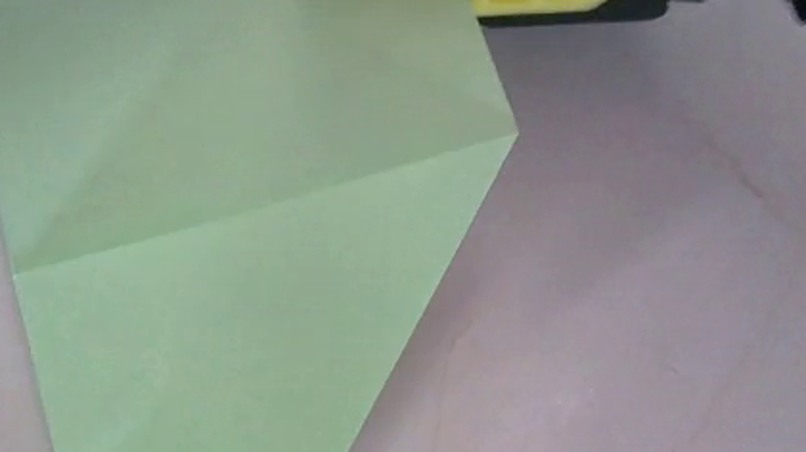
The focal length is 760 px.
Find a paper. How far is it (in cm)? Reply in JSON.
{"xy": [242, 158], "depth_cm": 15.3}
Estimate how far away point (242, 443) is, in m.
0.15
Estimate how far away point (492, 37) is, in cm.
19.2
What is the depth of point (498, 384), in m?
0.17
